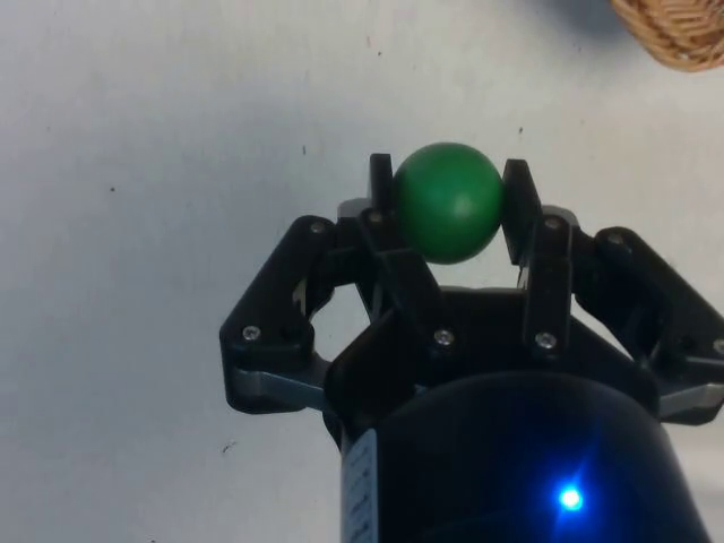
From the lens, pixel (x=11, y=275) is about 0.432m away.
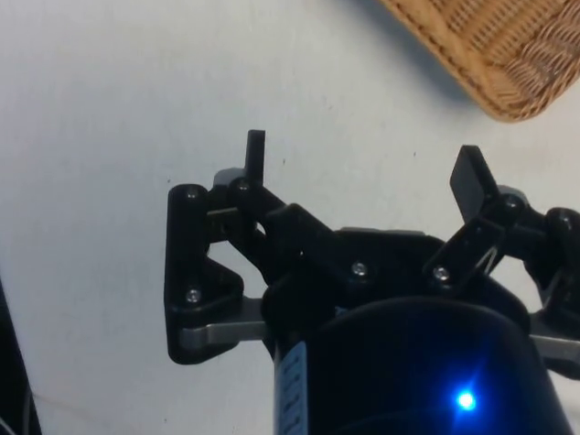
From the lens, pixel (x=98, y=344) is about 0.637m away.
